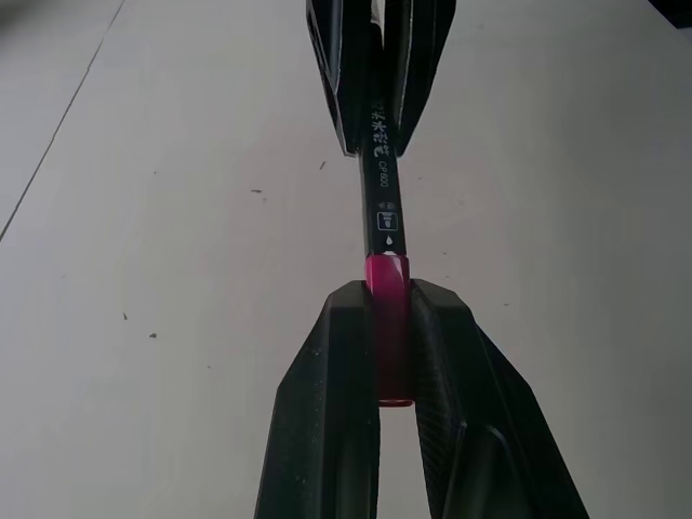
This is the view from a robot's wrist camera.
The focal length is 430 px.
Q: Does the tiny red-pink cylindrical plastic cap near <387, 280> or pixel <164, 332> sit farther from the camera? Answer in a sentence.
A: The farther one is pixel <164, 332>.
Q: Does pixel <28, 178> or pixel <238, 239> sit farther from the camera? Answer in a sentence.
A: The farther one is pixel <28, 178>.
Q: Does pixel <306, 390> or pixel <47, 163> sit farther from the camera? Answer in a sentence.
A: The farther one is pixel <47, 163>.
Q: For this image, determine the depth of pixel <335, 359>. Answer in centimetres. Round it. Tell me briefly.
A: Close to 7 centimetres.
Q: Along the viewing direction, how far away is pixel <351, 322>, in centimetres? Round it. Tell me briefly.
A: Estimated at 7 centimetres.
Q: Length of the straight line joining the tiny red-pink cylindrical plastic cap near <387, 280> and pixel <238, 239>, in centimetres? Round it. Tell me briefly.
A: Around 13 centimetres, point to point.
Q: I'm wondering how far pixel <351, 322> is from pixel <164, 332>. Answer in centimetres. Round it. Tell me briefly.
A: Around 14 centimetres, point to point.
